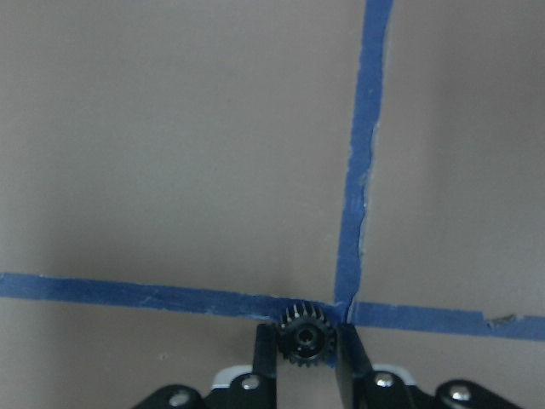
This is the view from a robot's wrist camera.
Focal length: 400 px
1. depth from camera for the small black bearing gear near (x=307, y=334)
around 6.0 inches
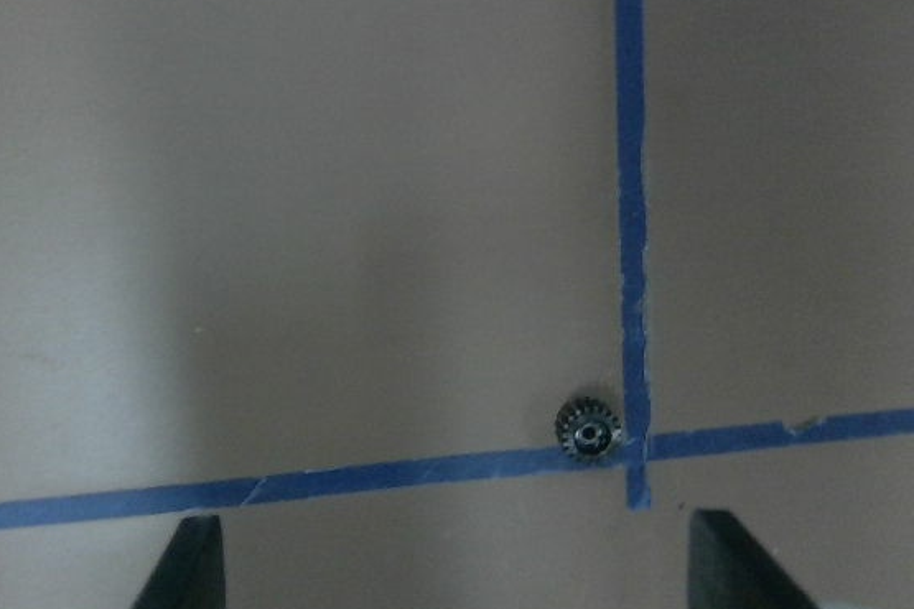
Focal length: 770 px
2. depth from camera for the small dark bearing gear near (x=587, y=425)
around 10.8 inches
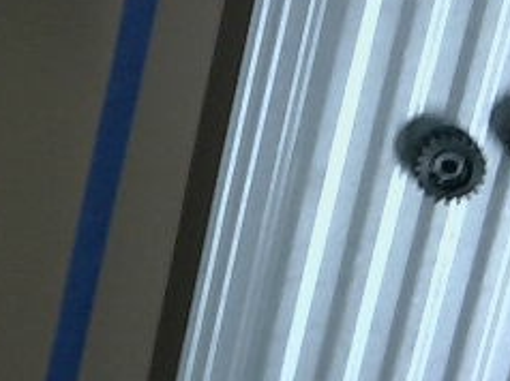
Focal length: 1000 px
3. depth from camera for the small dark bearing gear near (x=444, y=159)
around 11.5 inches
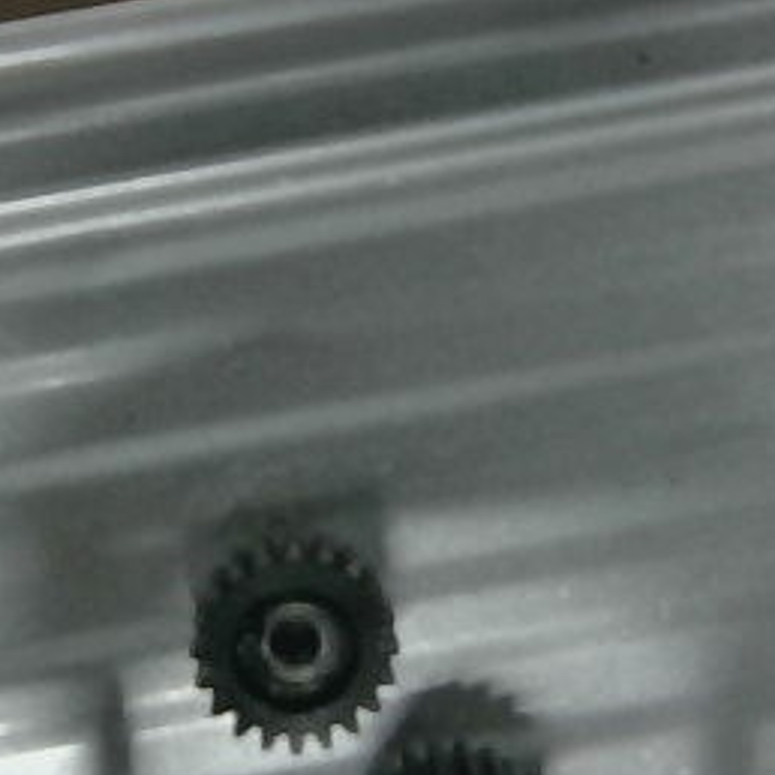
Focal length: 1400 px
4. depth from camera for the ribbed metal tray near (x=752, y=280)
around 5.9 inches
